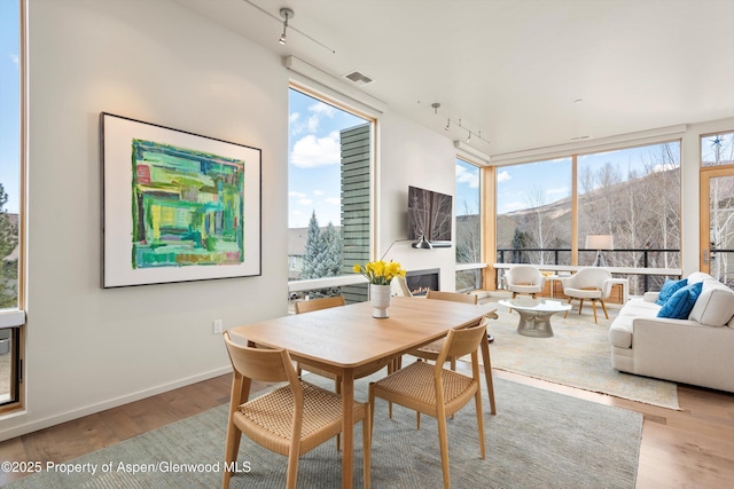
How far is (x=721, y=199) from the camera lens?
5328mm

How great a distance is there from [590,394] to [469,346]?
5.54ft

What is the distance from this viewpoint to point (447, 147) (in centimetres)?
621

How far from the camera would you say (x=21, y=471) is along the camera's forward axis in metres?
1.81

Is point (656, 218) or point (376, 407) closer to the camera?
point (376, 407)

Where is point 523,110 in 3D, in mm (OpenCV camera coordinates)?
(2143, -1837, 4980)

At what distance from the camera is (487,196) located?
775 centimetres

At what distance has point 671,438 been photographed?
2154 mm

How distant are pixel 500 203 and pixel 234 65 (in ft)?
20.0

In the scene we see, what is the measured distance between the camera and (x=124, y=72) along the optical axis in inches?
98.9

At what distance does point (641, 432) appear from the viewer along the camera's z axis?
2213 mm

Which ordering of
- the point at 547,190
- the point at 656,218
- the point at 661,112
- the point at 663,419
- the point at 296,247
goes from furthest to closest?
the point at 547,190, the point at 656,218, the point at 661,112, the point at 296,247, the point at 663,419

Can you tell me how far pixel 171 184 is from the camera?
2701 millimetres

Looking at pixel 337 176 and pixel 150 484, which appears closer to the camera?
pixel 150 484

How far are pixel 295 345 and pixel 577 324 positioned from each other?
15.4 ft

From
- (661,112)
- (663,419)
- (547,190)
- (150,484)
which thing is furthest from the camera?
(547,190)

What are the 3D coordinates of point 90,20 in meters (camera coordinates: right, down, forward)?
(-1.80, -1.46, 2.36)

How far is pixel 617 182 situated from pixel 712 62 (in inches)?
117

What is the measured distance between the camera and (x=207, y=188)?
291 cm

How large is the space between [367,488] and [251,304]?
206cm

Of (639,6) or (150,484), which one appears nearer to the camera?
(150,484)

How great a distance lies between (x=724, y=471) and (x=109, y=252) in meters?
3.72

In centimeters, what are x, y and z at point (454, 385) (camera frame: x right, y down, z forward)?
(46, 73, 189)
